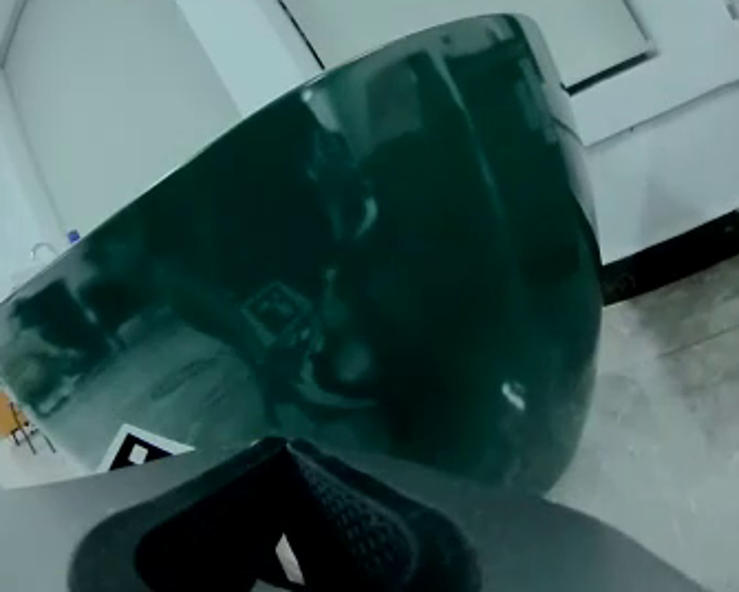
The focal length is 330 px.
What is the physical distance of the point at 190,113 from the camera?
963mm

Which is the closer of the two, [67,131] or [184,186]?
[184,186]

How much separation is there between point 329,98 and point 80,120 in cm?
178.0

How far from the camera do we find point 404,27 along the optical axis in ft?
2.416

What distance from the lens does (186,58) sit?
877 mm

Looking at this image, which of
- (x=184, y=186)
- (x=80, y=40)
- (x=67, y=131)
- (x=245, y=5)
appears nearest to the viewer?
(x=184, y=186)

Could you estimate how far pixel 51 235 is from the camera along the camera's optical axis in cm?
136.6

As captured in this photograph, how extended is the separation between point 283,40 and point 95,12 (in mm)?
1116

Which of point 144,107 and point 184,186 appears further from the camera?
point 144,107

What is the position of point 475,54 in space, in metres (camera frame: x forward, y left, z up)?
(0.198, -0.079, 0.159)

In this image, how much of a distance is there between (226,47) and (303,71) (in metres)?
0.241

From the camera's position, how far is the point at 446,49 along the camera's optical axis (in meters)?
0.187

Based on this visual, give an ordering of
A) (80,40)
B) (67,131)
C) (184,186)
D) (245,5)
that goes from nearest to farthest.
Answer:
1. (184,186)
2. (245,5)
3. (80,40)
4. (67,131)

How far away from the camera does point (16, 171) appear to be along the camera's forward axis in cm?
120.4

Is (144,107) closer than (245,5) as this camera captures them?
No

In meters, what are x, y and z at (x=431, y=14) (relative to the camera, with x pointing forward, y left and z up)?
(0.707, -0.193, 0.698)

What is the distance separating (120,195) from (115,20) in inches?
30.76

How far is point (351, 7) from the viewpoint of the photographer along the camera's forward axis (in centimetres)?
73.7

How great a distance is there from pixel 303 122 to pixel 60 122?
1.979 meters

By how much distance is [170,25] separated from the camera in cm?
83.1

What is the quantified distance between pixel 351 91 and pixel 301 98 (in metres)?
0.030

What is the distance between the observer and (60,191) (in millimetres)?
1331

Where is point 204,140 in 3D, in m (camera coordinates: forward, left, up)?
(0.992, 0.555, 0.547)
